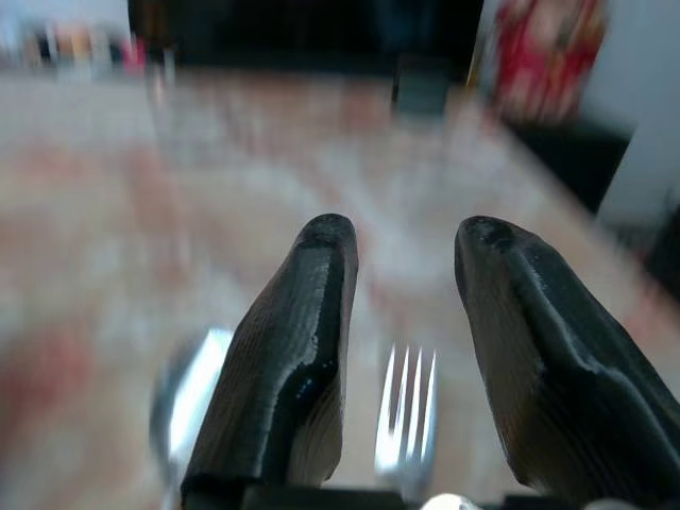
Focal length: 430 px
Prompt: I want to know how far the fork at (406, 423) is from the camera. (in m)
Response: 0.180 m

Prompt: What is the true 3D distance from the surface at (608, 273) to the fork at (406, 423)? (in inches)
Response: 7.5 in

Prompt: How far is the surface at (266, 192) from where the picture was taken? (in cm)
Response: 34.7 cm

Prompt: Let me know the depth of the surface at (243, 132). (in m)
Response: 0.461 m

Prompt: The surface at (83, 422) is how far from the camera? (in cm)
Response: 17.3 cm

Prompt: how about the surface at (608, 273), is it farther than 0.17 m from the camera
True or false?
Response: true

